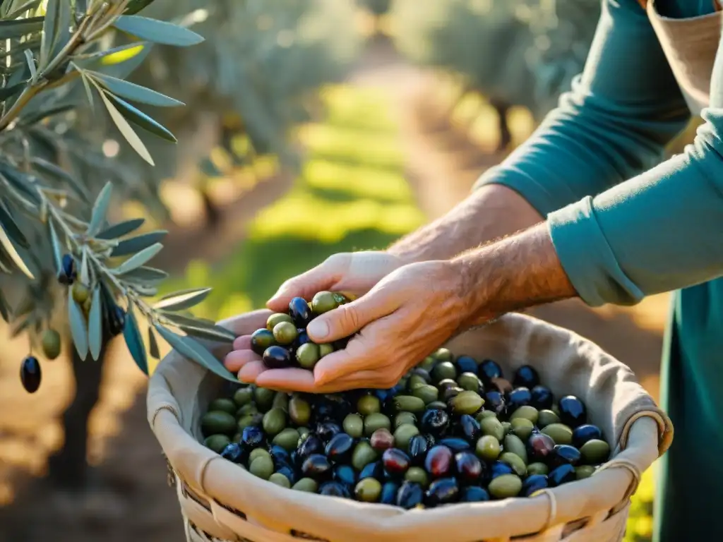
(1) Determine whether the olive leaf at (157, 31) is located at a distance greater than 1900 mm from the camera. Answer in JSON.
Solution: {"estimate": false}
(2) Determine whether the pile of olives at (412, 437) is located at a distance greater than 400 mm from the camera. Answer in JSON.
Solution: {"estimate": true}
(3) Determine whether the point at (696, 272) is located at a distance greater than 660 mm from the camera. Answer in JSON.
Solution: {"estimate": true}
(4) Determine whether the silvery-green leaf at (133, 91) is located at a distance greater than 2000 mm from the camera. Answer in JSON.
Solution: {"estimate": false}
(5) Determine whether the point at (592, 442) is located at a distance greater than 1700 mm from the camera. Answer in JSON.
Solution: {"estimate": false}
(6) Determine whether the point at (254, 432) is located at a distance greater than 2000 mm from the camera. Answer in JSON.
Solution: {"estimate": false}
